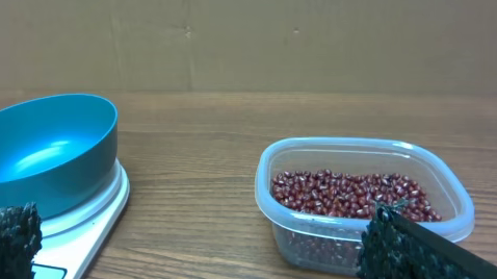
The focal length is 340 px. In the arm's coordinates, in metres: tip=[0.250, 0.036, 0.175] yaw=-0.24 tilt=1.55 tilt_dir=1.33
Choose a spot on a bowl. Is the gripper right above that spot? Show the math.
Bowl: pixel (34, 154)
Where the gripper would land: below the picture
Error right in the picture ≈ -0.214 m
Error up in the picture ≈ 0.260 m
Picture right, in the arm's axes = (cos(yaw), sin(yaw)) = (cos(-0.24), sin(-0.24)) = (0.971, -0.238)
Picture up, in the arm's axes = (-sin(yaw), cos(yaw)) = (0.238, 0.971)
Move = error right × picture right + error up × picture up = -0.214 × (0.971, -0.238) + 0.260 × (0.238, 0.971) = (-0.146, 0.303) m
Target = tip + move = (0.250, 0.036) + (-0.146, 0.303) = (0.104, 0.339) m
Length of the move = √((-0.146)² + 0.303²) = 0.336 m
Lined up (within 0.02 m)? 0.336 ≥ 0.02, so no
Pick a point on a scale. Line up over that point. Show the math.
Scale: pixel (76, 231)
Where the gripper would land: below the picture
Error right in the picture ≈ -0.134 m
Error up in the picture ≈ 0.159 m
Picture right, in the arm's axes = (cos(yaw), sin(yaw)) = (cos(-0.24), sin(-0.24)) = (0.971, -0.238)
Picture up, in the arm's axes = (-sin(yaw), cos(yaw)) = (0.238, 0.971)
Move = error right × picture right + error up × picture up = -0.134 × (0.971, -0.238) + 0.159 × (0.238, 0.971) = (-0.092, 0.186) m
Target = tip + move = (0.250, 0.036) + (-0.092, 0.186) = (0.158, 0.222) m
Length of the move = √((-0.092)² + 0.186²) = 0.208 m
Lined up to begin with (within 0.02 m)? 0.208 ≥ 0.02, so no
